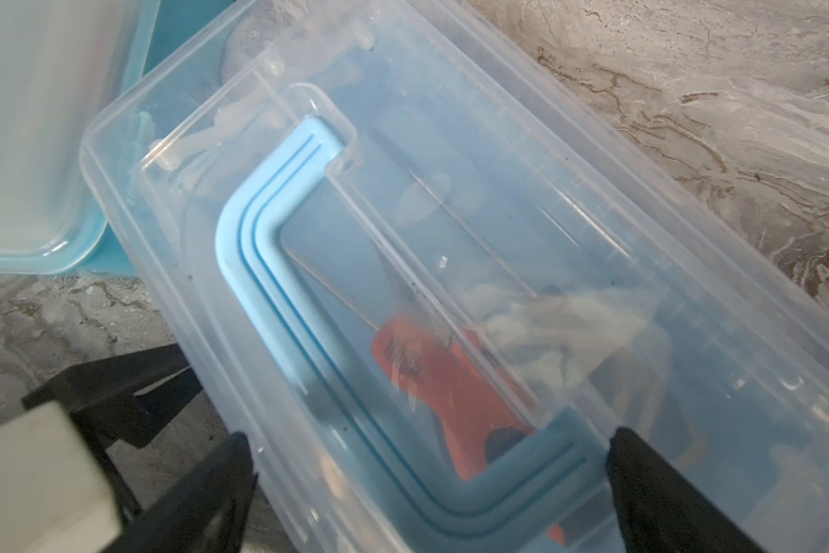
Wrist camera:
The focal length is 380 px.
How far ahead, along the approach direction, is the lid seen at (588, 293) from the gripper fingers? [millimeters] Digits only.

119

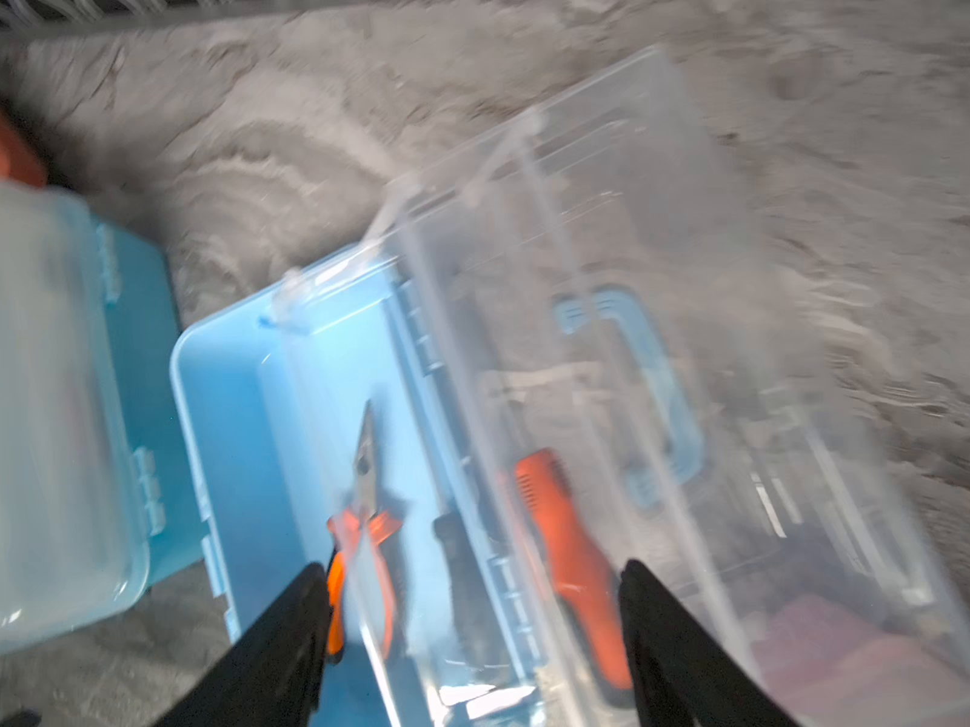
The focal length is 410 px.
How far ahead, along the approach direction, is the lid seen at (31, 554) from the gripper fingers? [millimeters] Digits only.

97

